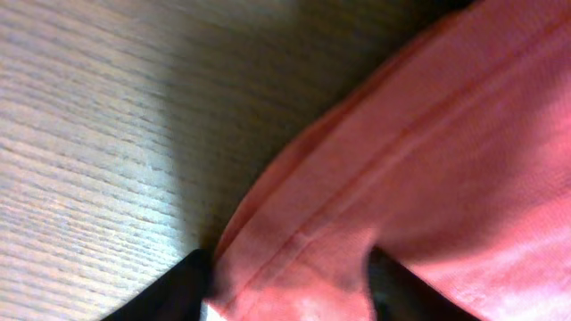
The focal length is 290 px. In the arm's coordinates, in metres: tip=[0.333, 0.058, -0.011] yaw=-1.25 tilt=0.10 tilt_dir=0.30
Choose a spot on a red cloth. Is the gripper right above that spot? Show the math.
Red cloth: at (425, 174)
Spot straight below the gripper: (284, 263)
Offset right in the picture ≈ 0.037 m
Offset up in the picture ≈ 0.034 m
Picture right, in the arm's axes = (cos(yaw), sin(yaw)) = (cos(-1.25), sin(-1.25)) = (0.315, -0.949)
Picture up, in the arm's axes = (-sin(yaw), cos(yaw)) = (0.949, 0.315)
Move = offset right × picture right + offset up × picture up = 0.037 × (0.315, -0.949) + 0.034 × (0.949, 0.315) = (0.044, -0.024) m
Goal = tip + move = (0.333, 0.058) + (0.044, -0.024) = (0.377, 0.034) m
Length of the move = √(0.044² + (-0.024)²) = 0.050 m
Lined up (within 0.02 m)? 0.050 ≥ 0.02, so no
